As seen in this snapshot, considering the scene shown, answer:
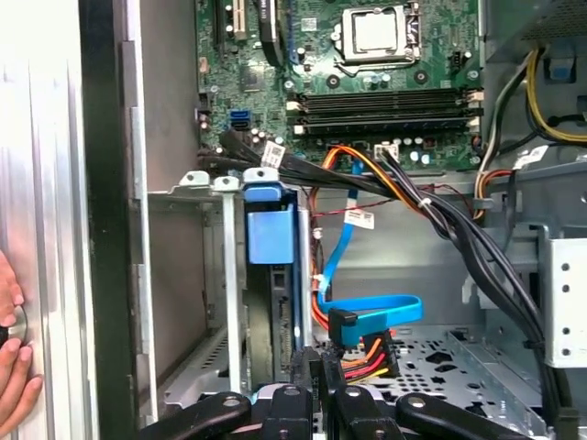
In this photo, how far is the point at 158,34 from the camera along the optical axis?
24.6 cm

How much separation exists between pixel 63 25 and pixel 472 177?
16.25 inches

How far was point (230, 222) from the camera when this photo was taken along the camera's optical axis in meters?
0.18

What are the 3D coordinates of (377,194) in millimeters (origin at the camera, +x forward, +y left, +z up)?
(282, -66, 23)

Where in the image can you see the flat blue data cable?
(393, 313)

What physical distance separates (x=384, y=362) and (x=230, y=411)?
98 mm

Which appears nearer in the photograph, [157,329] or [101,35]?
[101,35]

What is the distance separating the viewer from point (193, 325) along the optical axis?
0.966ft

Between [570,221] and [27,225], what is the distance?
45.0 cm

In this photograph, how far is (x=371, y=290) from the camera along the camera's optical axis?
0.34 meters

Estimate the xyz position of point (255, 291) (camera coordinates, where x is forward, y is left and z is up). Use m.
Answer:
(0.188, 0.019, -0.034)

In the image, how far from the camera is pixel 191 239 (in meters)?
0.31

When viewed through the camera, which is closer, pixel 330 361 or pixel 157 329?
pixel 330 361

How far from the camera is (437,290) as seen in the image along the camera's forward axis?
1.084ft

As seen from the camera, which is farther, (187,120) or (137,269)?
(187,120)

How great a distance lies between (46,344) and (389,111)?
399mm

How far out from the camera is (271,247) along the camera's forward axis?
0.18 metres

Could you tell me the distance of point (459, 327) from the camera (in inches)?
12.95
